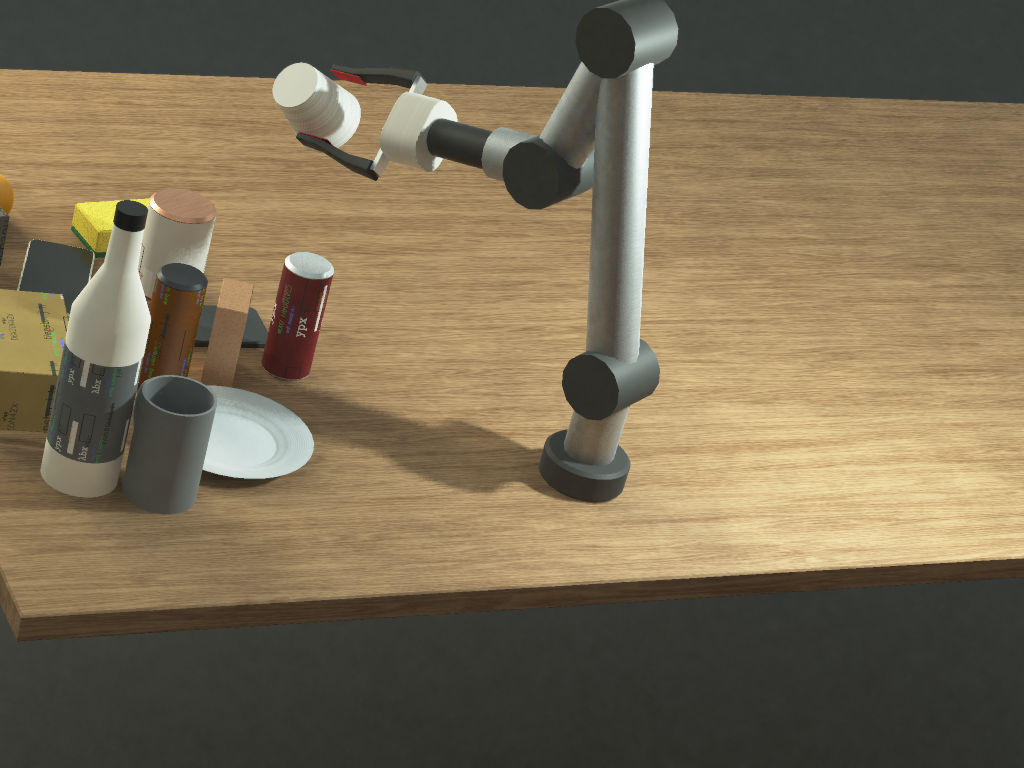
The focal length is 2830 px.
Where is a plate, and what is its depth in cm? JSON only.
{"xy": [255, 437], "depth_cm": 290.4}
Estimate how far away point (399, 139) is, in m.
2.970
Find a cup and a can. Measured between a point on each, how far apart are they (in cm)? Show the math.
Cup: pixel (316, 104), depth ≈ 303.5 cm
Can: pixel (297, 316), depth ≈ 297.9 cm
Gap across the image ≈ 22.9 cm
Depth gap = 303.5 − 297.9 = 5.6 cm
Total distance = √(gap across the image² + depth gap²) = √(22.9² + 5.6²) = 23.6 cm
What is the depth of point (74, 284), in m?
3.073
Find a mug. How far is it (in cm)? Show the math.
Position in the image: (168, 443)
Edge pixels: (151, 511), (181, 376)
Size in the image = √((181 − 151)² + (511 − 376)²) = 138 px
Real size ≈ 13.4 cm
Distance from the camera = focal length × real size ÷ size in the image = 2830 × 13.4 ÷ 138 = 274.8 cm
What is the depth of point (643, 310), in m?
3.364
